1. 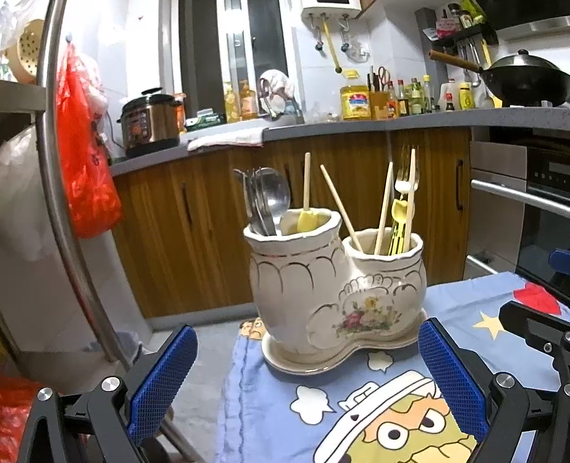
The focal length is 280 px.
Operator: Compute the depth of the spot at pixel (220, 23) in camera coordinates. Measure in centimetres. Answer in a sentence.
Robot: The z-distance from the camera to the spot at pixel (220, 23) is 141.0 cm.
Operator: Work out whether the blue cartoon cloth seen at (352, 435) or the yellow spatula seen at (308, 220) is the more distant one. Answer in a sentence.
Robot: Of the blue cartoon cloth seen at (352, 435) and the yellow spatula seen at (308, 220), the camera is farther from the yellow spatula.
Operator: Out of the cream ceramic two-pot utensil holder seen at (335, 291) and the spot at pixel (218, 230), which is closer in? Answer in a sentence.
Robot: Between the spot at pixel (218, 230) and the cream ceramic two-pot utensil holder seen at (335, 291), the nearer to the camera turns out to be the cream ceramic two-pot utensil holder seen at (335, 291).
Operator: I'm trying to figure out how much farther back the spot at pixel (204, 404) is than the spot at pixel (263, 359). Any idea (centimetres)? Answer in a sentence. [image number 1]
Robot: Subtracting the depth of the spot at pixel (263, 359) from that of the spot at pixel (204, 404) gives 49.3 cm.
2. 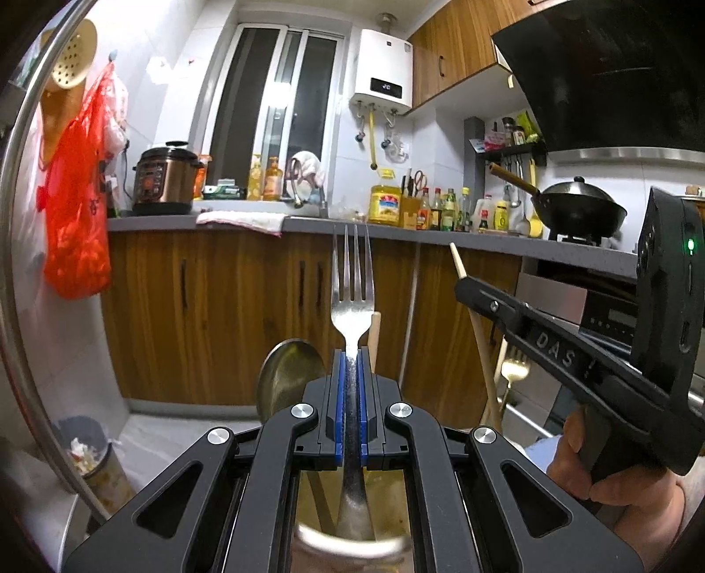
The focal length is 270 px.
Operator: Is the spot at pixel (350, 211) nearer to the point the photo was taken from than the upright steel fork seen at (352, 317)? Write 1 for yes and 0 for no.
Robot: 0
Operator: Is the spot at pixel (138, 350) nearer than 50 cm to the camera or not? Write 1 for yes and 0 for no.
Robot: 0
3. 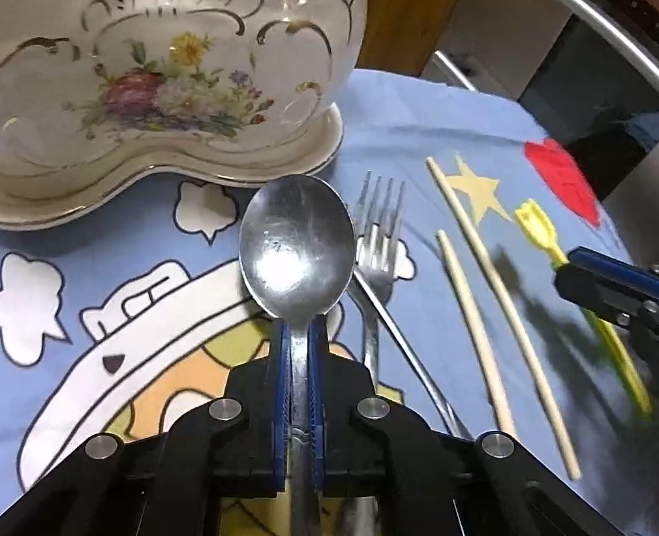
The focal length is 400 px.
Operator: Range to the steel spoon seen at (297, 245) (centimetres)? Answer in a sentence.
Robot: Measured from the camera, the steel spoon seen at (297, 245) is 14.1 cm away.
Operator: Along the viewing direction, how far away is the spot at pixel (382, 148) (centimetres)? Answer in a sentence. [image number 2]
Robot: The estimated depth of the spot at pixel (382, 148) from the camera is 143.3 cm.
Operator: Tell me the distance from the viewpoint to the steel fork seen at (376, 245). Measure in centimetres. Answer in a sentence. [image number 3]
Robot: Looking through the camera, the steel fork seen at (376, 245) is about 18.7 cm away.
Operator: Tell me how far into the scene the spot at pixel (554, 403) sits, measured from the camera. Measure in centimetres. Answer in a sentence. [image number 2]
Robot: Along the camera's viewing axis, the spot at pixel (554, 403) is 45.0 cm out.
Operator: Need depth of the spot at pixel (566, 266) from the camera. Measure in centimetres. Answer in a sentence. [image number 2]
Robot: By my estimate, the spot at pixel (566, 266) is 49.3 cm from the camera.
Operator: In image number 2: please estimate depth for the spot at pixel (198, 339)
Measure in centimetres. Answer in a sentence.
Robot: Looking through the camera, the spot at pixel (198, 339) is about 82.2 cm away.
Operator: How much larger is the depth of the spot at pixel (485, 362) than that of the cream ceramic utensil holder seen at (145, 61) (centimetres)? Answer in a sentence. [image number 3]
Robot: Along the optical axis, the spot at pixel (485, 362) is offset behind the cream ceramic utensil holder seen at (145, 61) by 6.7 cm.
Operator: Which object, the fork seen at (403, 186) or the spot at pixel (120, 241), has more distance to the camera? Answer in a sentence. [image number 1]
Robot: Measured from the camera, the farther of the fork seen at (403, 186) and the spot at pixel (120, 241) is the spot at pixel (120, 241).
